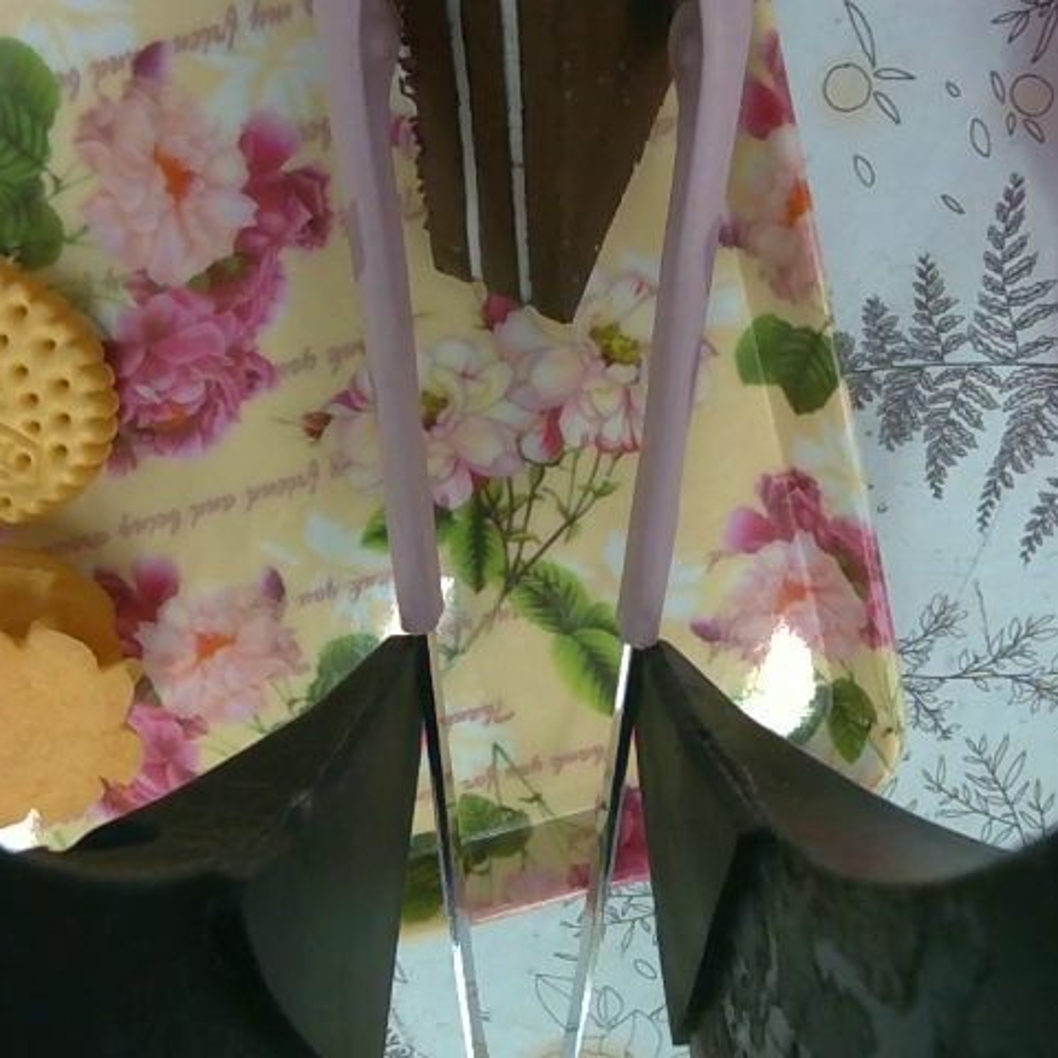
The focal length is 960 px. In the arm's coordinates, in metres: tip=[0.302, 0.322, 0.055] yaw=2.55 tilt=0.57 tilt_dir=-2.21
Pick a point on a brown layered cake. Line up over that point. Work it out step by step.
Brown layered cake: at (534, 71)
Spot straight below the gripper: (524, 564)
Gap right in the image: about 0.001 m
Gap up in the image: about 0.081 m
Image right, in the arm's axes = (cos(yaw), sin(yaw)) = (cos(2.55), sin(2.55)) = (-0.830, 0.558)
Image up, in the arm's axes = (-sin(yaw), cos(yaw)) = (-0.558, -0.830)
Move = gap right * image right + gap up * image up = 0.001 * (-0.830, 0.558) + 0.081 * (-0.558, -0.830) = (-0.046, -0.067) m
Goal = tip + move = (0.302, 0.322) + (-0.046, -0.067) = (0.256, 0.255) m
Length of the move = sqrt((-0.046)^2 + (-0.067)^2) = 0.081 m
Lined up to begin with (within 0.02 m)? 0.081 >= 0.02, so no
